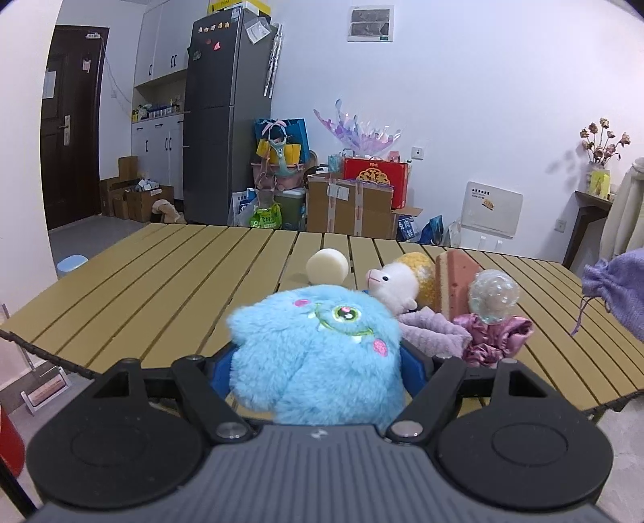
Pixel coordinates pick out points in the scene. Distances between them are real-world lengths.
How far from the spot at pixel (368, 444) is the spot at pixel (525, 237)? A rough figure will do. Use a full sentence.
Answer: The 3D distance between the spot at pixel (525, 237) and the spot at pixel (368, 444) comes to 2.3 m.
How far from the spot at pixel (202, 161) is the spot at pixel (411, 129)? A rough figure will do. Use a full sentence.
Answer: The 3D distance between the spot at pixel (411, 129) and the spot at pixel (202, 161) comes to 1.6 m.
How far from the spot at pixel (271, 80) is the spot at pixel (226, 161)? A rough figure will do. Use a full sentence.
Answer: The 3D distance between the spot at pixel (226, 161) and the spot at pixel (271, 80) comes to 0.9 m.
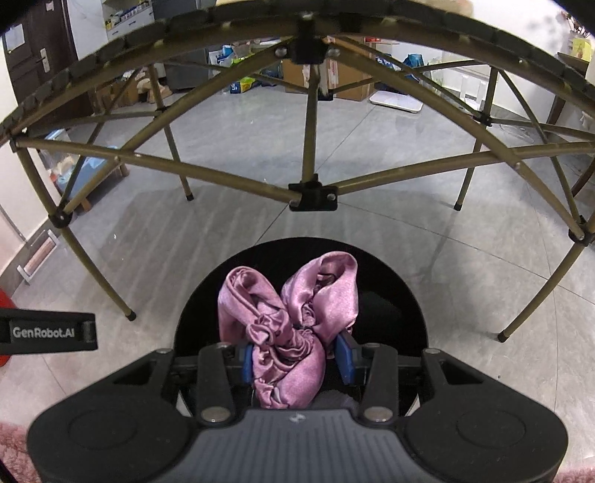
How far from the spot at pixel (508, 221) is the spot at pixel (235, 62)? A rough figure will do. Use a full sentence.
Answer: The 3D distance between the spot at pixel (235, 62) and the spot at pixel (508, 221) comes to 1.8 m.
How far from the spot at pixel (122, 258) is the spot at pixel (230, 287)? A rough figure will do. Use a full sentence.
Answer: The 3D distance between the spot at pixel (230, 287) and the spot at pixel (122, 258) comes to 0.7 m.
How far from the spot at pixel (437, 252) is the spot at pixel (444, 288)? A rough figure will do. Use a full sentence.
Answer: The 3D distance between the spot at pixel (444, 288) and the spot at pixel (437, 252) comes to 0.1 m.
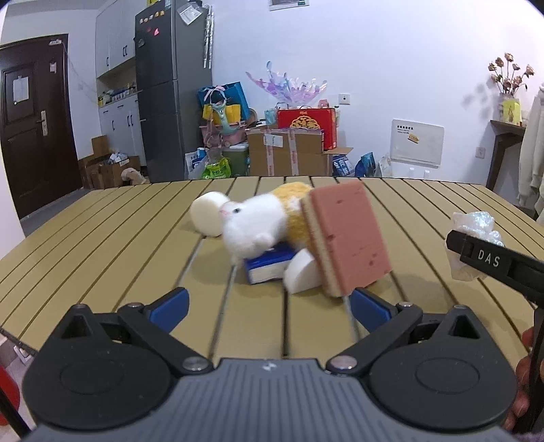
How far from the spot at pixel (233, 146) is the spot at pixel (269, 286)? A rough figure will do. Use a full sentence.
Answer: The 3D distance between the spot at pixel (269, 286) and the spot at pixel (233, 146) comes to 2.0 m.
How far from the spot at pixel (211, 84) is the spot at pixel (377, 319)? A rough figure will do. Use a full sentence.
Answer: The 3D distance between the spot at pixel (377, 319) and the spot at pixel (211, 84) comes to 2.6 m.
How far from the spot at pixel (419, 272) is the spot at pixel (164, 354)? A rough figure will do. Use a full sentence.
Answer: The 3D distance between the spot at pixel (164, 354) and the spot at pixel (419, 272) comes to 0.3 m.
